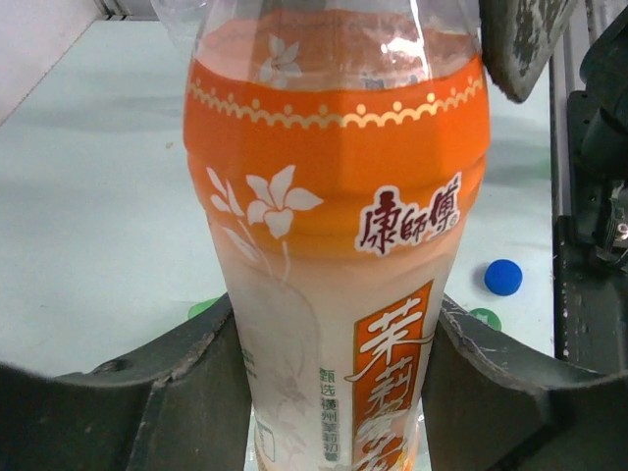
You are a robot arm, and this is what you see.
| line length the point at column 380, row 386 to the orange bottle near column 336, row 147 | 0.064 m |
| direct distance the point at column 385, row 150–the point at column 19, row 314 | 0.483 m |
| d(the point at column 218, row 126, the point at column 221, row 224) | 0.019 m |
| measured distance the point at column 284, row 357 to the point at column 16, row 241 | 0.506 m |
| the point at column 19, row 314 compared to the orange bottle near column 336, row 147, nearer | The orange bottle near column 336, row 147 |
| sensor-to-point at column 284, row 357 distance | 0.096 m |
| the point at column 380, row 386 depth estimate | 0.101 m |
